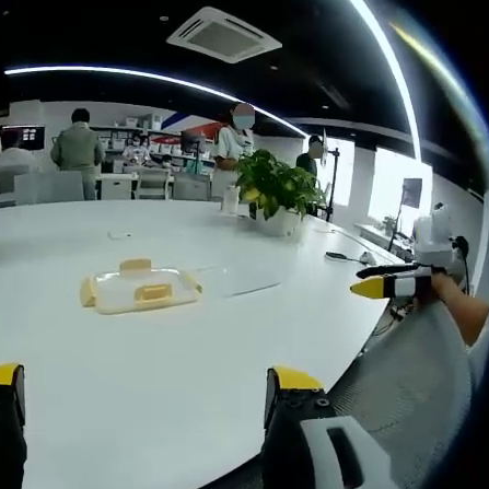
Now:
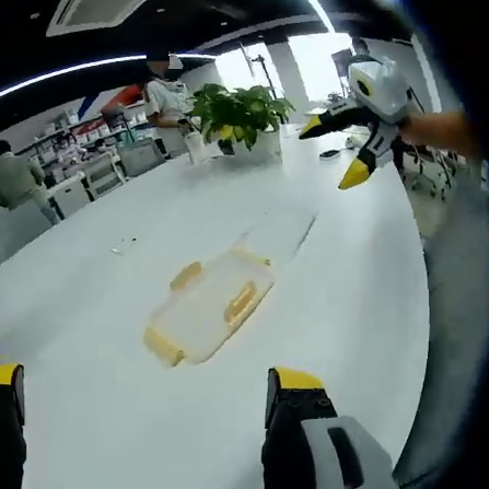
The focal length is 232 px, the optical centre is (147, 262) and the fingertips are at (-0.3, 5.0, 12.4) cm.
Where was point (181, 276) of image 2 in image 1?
[129, 262]
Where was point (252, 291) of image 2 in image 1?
[166, 290]
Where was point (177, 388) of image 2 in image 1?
[76, 321]
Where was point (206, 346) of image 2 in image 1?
[113, 306]
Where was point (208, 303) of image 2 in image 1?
[131, 282]
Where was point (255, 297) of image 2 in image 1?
[169, 298]
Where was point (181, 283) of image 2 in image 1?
[127, 268]
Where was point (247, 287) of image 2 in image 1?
[164, 286]
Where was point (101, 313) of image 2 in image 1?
[69, 262]
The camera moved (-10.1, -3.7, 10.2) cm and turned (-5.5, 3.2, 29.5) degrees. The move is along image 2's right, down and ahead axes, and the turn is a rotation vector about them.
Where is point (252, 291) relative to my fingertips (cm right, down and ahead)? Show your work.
Match in image 1: (166, 290)
Lens distortion: too large to triangulate
Depth by eye ≈ 25.5 cm
Right of the camera ≈ 12.5 cm
Down from the camera ≈ 3.5 cm
Offset = (right, down, depth) - fingertips = (12.5, 3.5, 25.5) - (-0.3, 5.0, 12.4) = (12.8, -1.5, 13.1) cm
If I closed now, would that point be between the fingertips? no
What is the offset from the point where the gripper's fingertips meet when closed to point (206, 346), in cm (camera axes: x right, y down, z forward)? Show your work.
Match in image 1: (113, 306)
Lens distortion: small
Without the rotation = (113, 306) rotated by (5.5, -3.2, -29.5) degrees = (121, 299)
Parallax in x = 121 - 206 = -85 px
Pixels from centre = 121 - 147 = -26 px
Depth = (focal length * move right - pixels from centre * move ahead) / parallax = (232 * (-10.1) - (-26) * 10.2) / (-85) = (-2343.2 - (-265.2)) / (-85) = -2078 / (-85) = 24.4 cm
Right of the camera ≈ 6.7 cm
Down from the camera ≈ 9.5 cm
Offset = (right, down, depth) - fingertips = (6.7, 9.5, 24.4) - (-0.3, 5.0, 12.4) = (7.0, 4.5, 12.0) cm
If I closed now, would that point be between the fingertips? no
